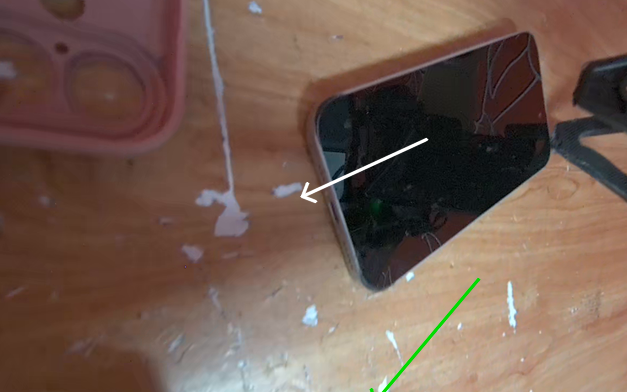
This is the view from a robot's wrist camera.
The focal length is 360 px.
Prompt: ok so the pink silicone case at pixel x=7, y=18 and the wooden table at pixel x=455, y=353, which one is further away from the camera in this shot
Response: The wooden table lies farther out.

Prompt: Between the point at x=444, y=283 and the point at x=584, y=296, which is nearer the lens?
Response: That would be the point at x=444, y=283.

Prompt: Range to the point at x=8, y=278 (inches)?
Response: Around 3.6 inches.

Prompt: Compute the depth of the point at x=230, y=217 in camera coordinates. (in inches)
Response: Maybe 4.5 inches.

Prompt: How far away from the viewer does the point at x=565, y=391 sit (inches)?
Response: Somewhere near 9.5 inches.

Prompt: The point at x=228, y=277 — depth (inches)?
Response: Maybe 4.5 inches.

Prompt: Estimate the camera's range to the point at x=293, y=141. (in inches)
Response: The point at x=293, y=141 sits about 4.9 inches away.

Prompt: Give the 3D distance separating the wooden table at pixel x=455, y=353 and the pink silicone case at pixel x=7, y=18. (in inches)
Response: 7.7 inches

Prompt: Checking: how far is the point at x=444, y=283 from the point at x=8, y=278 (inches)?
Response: It's about 6.0 inches.

